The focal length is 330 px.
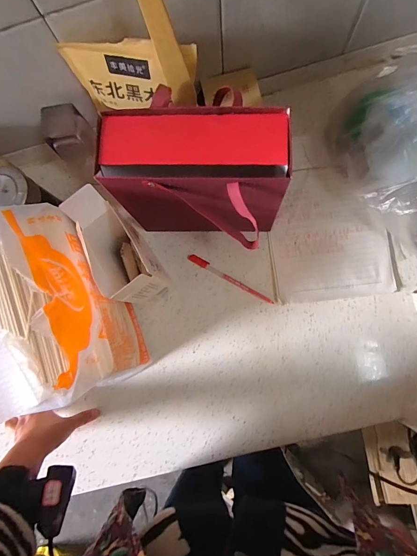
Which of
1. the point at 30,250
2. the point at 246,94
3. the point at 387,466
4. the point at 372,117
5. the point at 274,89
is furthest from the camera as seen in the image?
the point at 387,466

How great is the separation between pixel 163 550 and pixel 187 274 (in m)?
0.368

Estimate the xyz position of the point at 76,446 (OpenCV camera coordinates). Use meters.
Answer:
(-0.219, 0.280, 0.537)

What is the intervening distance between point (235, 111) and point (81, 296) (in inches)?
10.81

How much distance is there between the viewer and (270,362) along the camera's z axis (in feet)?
1.765

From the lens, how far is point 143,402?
0.540 meters

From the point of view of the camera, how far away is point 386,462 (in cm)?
89.6

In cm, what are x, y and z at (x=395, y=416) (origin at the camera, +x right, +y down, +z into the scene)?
(29.5, 21.9, 51.3)

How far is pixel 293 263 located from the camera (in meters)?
0.552

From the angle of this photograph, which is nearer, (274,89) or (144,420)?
(144,420)

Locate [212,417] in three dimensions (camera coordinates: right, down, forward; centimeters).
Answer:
(0.7, 22.7, 53.1)

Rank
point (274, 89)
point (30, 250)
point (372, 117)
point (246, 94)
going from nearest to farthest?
point (30, 250), point (372, 117), point (246, 94), point (274, 89)

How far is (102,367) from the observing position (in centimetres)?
41.5

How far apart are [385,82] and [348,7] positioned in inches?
4.93

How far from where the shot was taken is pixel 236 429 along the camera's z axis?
1.721 ft

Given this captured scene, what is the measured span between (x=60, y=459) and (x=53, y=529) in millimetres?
196

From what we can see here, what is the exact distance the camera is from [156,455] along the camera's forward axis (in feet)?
1.743

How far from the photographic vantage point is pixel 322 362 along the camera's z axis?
0.531 metres

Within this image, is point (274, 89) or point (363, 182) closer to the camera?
point (363, 182)

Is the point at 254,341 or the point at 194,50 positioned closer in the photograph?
the point at 194,50

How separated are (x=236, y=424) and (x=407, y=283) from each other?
359 mm

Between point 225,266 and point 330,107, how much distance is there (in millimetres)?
333

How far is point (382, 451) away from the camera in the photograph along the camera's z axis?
913 millimetres
